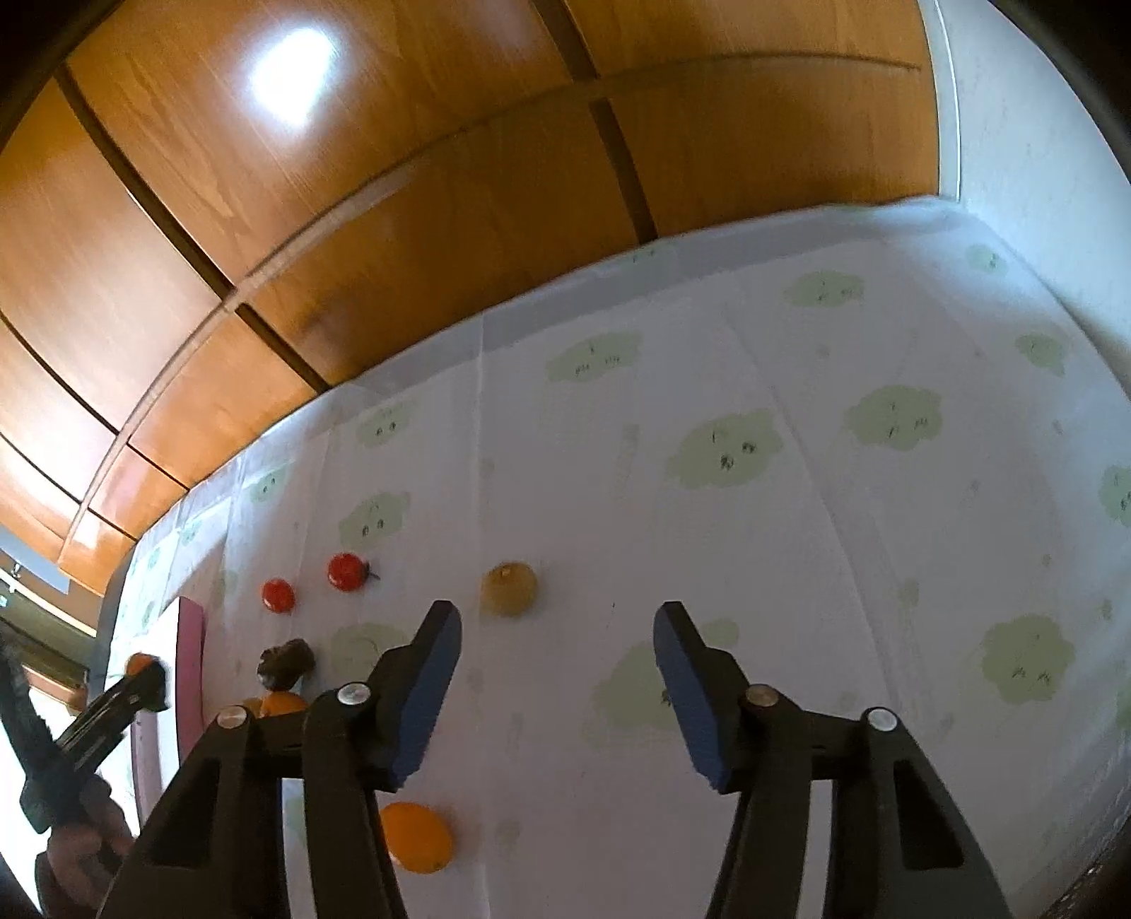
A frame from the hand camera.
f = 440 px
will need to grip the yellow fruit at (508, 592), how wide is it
2.8 centimetres.
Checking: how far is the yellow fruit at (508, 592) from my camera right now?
19.9 centimetres.
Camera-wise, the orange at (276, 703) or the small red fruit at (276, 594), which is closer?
The orange.
